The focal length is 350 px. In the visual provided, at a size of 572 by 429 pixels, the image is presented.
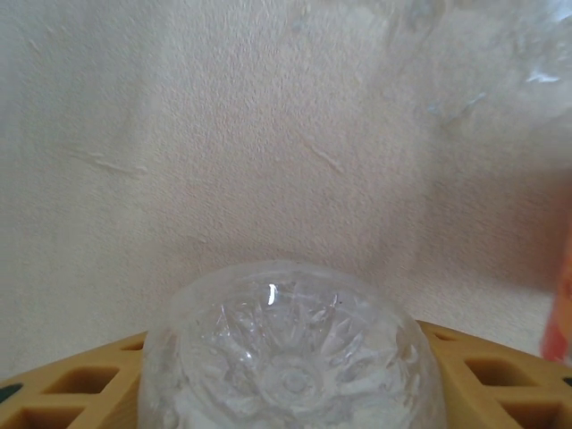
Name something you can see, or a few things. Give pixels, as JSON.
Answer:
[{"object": "clear bottle", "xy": [290, 357]}]

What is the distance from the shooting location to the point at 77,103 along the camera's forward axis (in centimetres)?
9.8

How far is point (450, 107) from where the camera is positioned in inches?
3.34

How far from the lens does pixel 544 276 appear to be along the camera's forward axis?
9.9 centimetres

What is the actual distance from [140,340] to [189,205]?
0.041 meters

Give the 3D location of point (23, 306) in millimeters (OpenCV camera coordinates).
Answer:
(-100, 36, 133)

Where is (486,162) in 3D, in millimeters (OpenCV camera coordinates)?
(52, -13, 89)

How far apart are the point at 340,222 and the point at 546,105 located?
57 millimetres

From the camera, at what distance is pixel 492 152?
8.8 centimetres

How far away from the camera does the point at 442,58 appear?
0.081 m

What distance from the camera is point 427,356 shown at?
7.2cm

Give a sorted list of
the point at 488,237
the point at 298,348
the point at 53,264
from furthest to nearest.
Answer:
the point at 53,264, the point at 488,237, the point at 298,348

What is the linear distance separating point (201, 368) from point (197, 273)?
0.162 ft

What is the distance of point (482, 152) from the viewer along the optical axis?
8.8 cm

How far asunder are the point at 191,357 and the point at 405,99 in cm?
7.7

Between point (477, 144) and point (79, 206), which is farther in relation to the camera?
point (79, 206)

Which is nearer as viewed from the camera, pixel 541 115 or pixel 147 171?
pixel 541 115

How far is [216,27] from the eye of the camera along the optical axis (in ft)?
0.279
